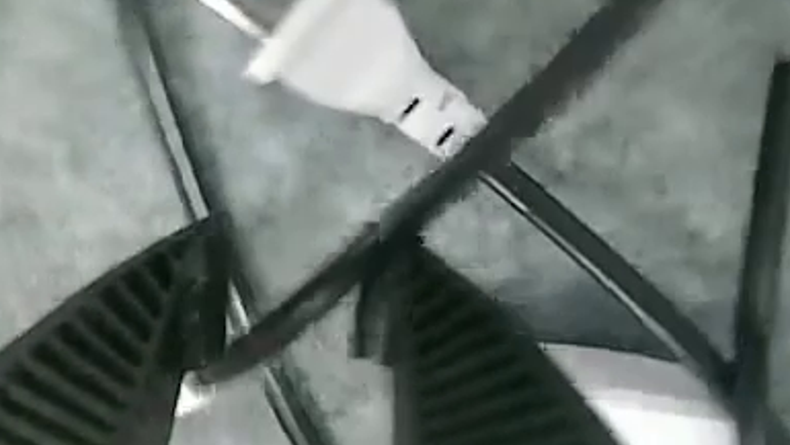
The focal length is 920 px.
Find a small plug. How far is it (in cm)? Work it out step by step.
Position in the image: (343, 52)
Endpoints: (281, 82), (391, 0)
Size in pixels = √((391 - 281)² + (82 - 0)²) = 137 px
True size ≈ 2.2 cm
Depth = focal length × true size / size in pixels = 920 × 2.2 / 137 = 14.8 cm
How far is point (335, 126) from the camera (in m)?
0.15
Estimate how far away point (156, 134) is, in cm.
15.6
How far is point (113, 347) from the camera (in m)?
0.10
